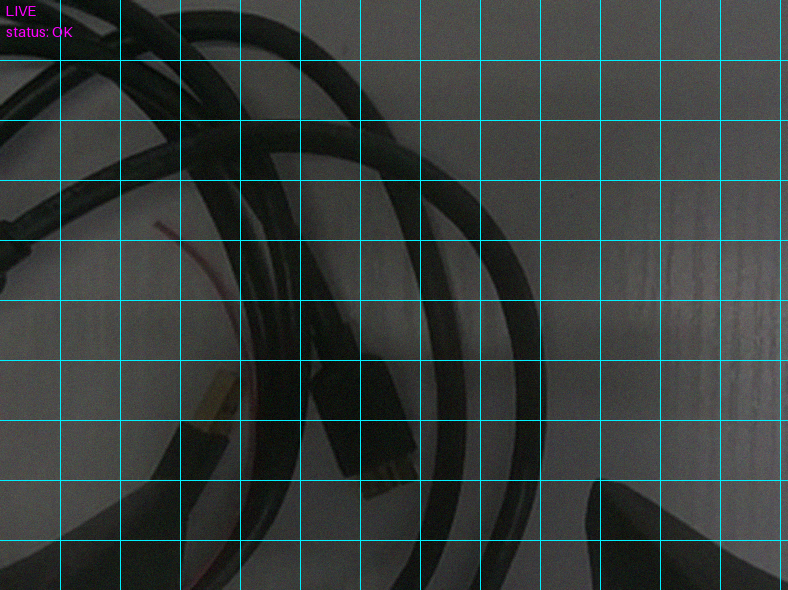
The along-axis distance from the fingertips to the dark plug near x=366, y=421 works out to 29mm.
